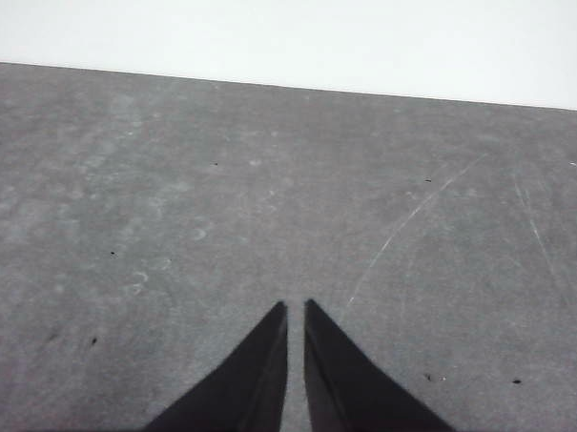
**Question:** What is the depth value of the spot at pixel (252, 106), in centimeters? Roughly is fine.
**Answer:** It's 61 cm away.

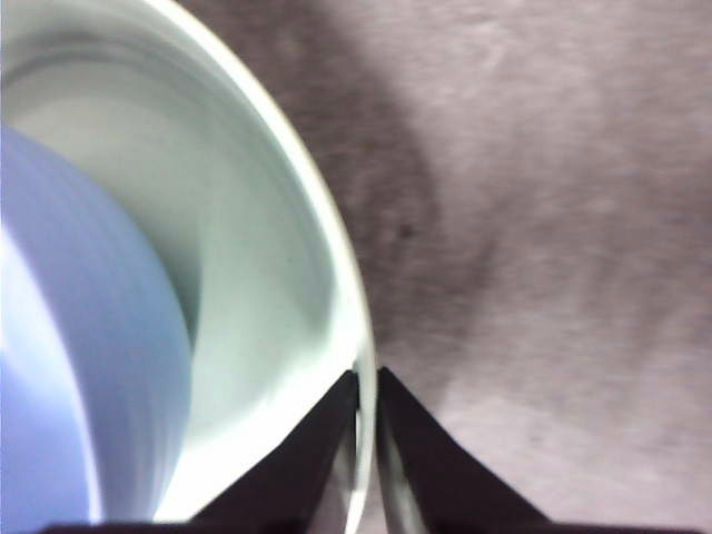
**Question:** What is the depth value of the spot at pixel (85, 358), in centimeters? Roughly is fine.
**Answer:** It's 8 cm away.

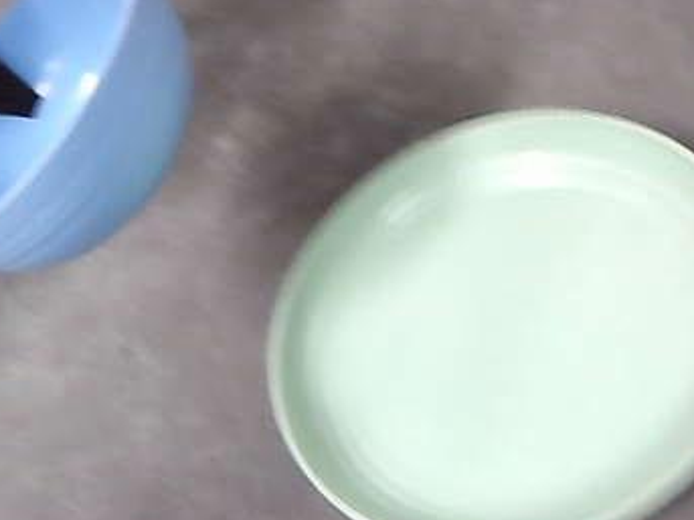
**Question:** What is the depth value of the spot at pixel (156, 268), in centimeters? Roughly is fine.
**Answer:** It's 50 cm away.

